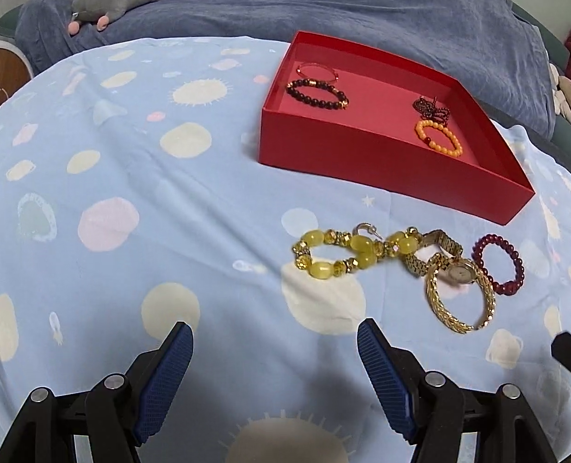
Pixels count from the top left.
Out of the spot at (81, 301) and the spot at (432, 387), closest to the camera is the spot at (432, 387).
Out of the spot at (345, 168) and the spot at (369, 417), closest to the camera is the spot at (369, 417).
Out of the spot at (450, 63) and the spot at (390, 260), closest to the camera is the spot at (390, 260).
